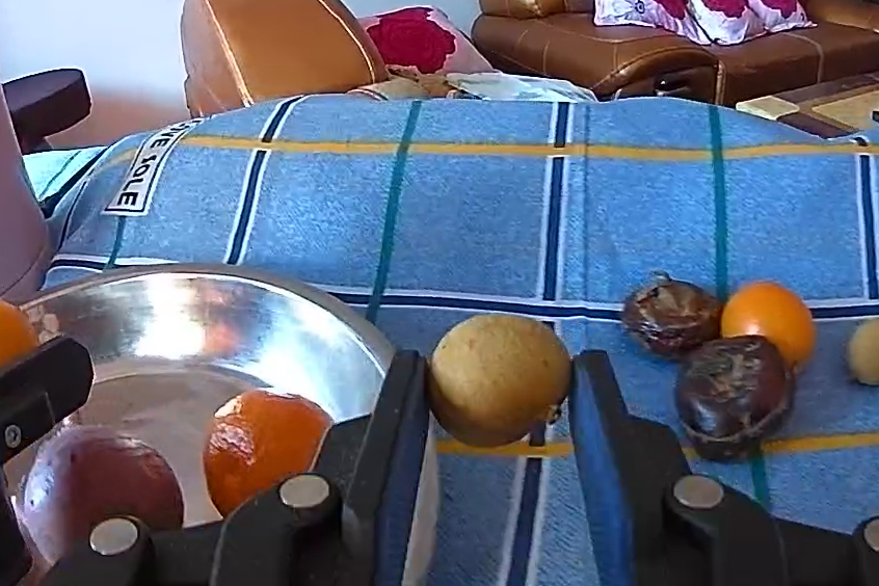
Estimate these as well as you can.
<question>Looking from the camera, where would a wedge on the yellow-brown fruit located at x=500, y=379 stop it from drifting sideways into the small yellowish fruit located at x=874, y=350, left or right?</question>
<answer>right</answer>
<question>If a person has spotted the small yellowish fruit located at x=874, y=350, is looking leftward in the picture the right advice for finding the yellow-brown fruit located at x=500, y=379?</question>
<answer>yes</answer>
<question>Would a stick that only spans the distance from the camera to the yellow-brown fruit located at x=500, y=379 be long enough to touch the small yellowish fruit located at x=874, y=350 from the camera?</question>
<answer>no</answer>
